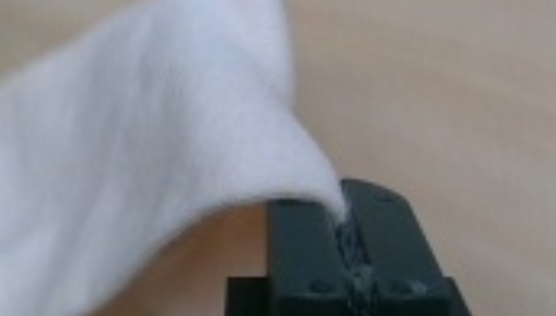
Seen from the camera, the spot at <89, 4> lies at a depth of 20.6 cm.
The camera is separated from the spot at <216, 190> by 9.8 cm.
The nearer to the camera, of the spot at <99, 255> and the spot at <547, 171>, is the spot at <99, 255>.
